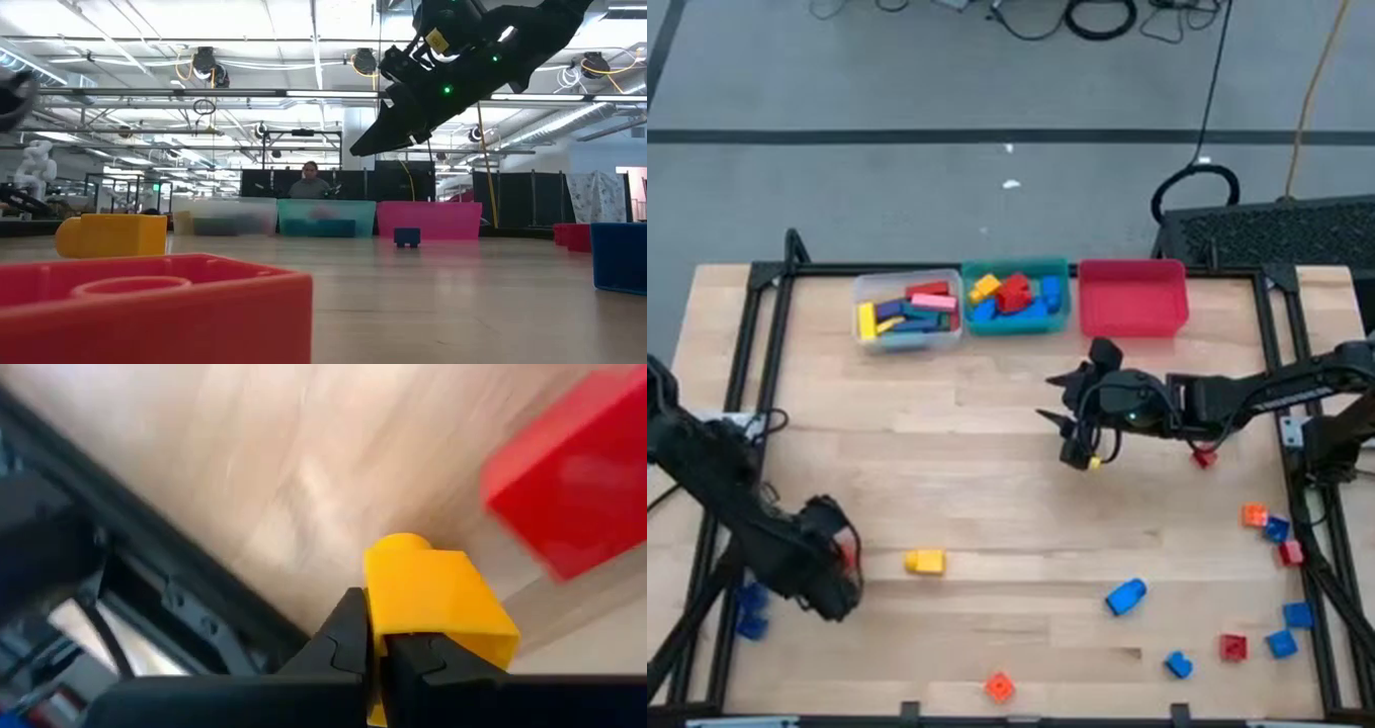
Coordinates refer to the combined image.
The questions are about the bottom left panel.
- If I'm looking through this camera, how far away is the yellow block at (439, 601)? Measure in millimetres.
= 79
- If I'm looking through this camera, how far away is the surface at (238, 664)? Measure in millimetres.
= 159
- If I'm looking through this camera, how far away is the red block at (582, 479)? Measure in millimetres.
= 71
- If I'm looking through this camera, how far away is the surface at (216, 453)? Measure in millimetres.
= 143
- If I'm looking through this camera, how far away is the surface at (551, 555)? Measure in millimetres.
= 81
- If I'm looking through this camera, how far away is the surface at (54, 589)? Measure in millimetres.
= 166
